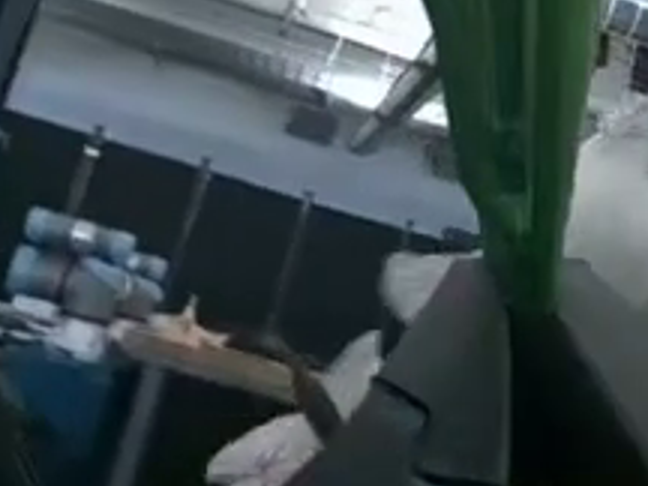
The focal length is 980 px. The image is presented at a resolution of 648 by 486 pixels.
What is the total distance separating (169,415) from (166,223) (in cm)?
129.3

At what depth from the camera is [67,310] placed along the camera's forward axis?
230.5 centimetres

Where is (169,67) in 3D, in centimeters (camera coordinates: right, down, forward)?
(-67.5, -78.7, 432.7)

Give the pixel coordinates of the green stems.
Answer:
(526, 157)

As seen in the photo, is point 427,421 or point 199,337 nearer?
point 427,421

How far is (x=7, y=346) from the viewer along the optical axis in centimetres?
226.0

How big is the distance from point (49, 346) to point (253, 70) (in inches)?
93.94

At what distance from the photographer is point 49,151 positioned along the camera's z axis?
3.66m

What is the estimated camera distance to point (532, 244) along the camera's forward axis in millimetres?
92

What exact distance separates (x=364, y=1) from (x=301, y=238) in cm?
136.1

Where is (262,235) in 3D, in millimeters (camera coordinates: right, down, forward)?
(-217, -36, 3664)

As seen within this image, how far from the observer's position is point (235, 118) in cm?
431.1

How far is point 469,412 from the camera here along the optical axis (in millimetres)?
70

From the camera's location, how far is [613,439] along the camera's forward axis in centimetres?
7.0

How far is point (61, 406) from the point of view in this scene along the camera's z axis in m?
2.23

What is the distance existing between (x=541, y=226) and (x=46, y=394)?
224.4cm

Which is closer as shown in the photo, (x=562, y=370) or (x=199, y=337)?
(x=562, y=370)
